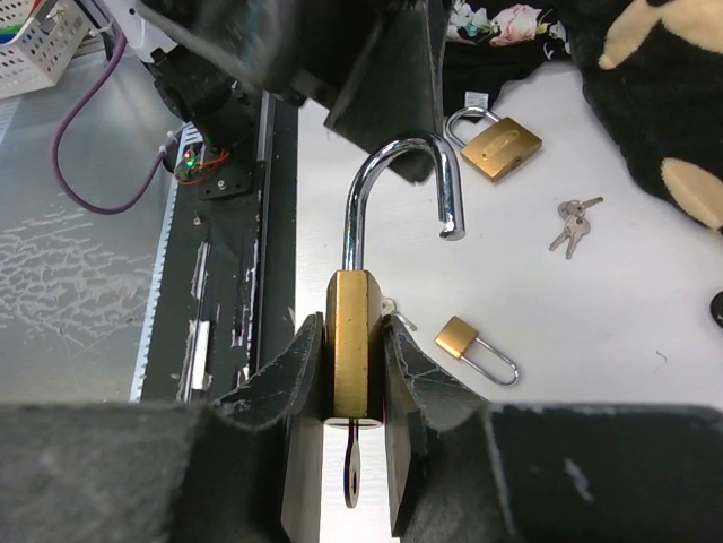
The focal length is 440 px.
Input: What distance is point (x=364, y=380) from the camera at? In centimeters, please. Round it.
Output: Approximately 11 centimeters
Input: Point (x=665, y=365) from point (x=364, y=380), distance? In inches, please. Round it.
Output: Approximately 13 inches
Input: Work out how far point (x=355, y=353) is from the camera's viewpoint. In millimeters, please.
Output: Approximately 112 millimeters
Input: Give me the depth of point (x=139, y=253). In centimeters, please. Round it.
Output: Approximately 52 centimeters
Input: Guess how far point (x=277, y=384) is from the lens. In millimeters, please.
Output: Approximately 88 millimeters
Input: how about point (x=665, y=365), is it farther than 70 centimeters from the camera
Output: No
